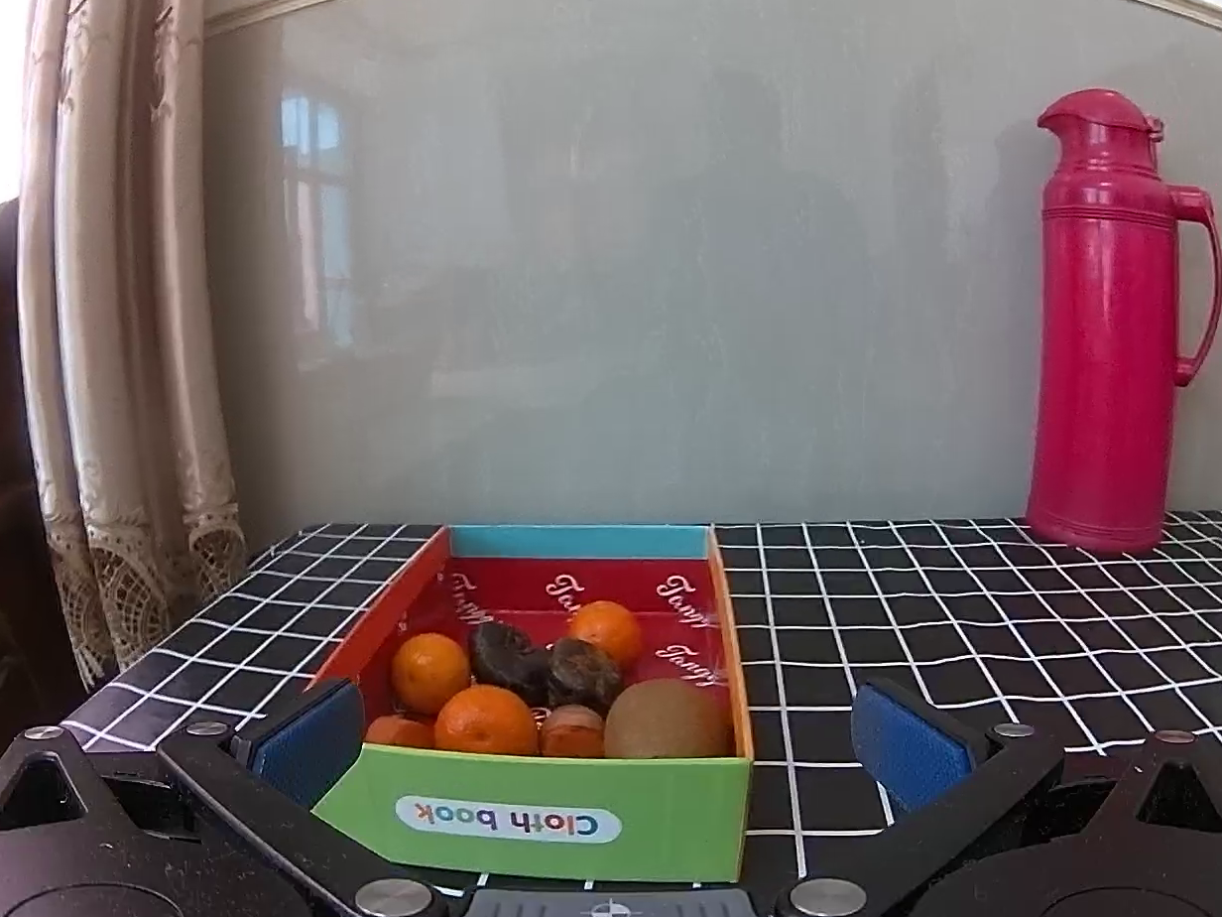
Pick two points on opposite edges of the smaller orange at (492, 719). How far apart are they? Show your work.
Actual size ≈ 4.0 cm
Endpoints: (437, 715), (534, 723)
Size in pixels = sqrt((534 - 437)^2 + (723 - 715)^2) = 97 px
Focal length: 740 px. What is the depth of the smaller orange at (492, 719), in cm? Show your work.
Distance from the camera = focal length * actual size / size in pixels = 740 * 4.0 / 97 = 30.5 cm
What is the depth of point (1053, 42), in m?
0.511
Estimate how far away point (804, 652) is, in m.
0.412
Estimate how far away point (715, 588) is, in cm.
39.4
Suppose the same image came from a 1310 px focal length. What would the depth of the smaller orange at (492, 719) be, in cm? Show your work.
Distance from the camera = focal length * actual size / size in pixels = 1310 * 4.0 / 97 = 54.0 cm
